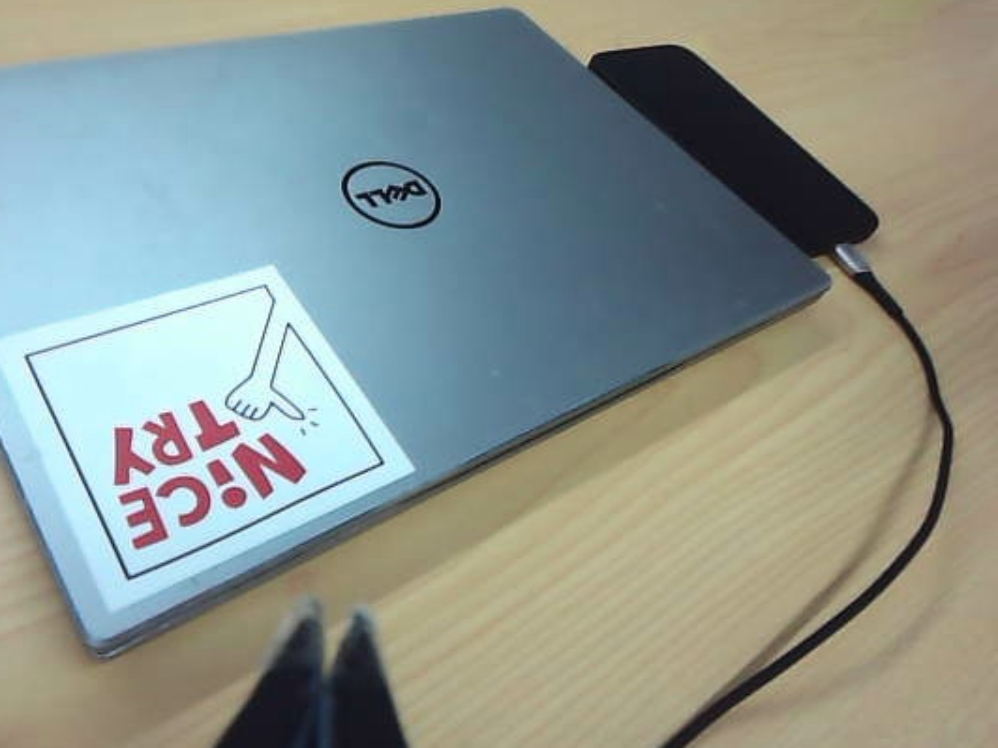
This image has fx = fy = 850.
fingertip plane to the red-and-white sticker at [201, 426] ... 12.9 centimeters
side shift to align with the red-and-white sticker at [201, 426] ... left 5.2 centimeters
